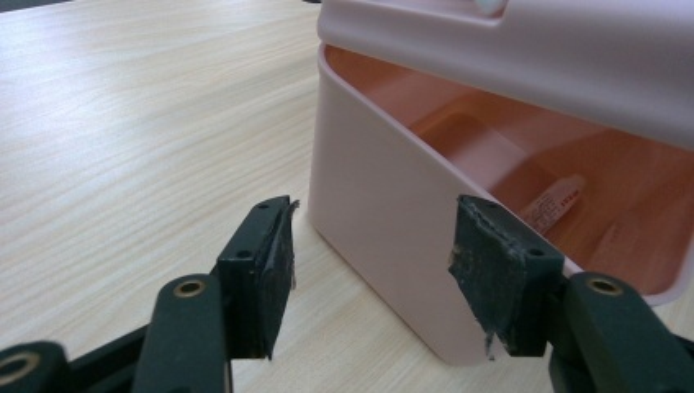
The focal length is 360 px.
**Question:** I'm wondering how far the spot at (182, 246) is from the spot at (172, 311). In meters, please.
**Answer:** 0.179 meters

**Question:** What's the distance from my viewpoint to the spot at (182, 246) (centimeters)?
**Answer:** 22.3 centimeters

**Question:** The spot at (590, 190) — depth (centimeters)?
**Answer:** 28.3 centimeters

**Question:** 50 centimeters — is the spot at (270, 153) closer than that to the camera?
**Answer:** yes

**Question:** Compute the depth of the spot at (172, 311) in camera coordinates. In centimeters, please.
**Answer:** 6.1 centimeters

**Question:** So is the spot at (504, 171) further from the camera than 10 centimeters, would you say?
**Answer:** yes

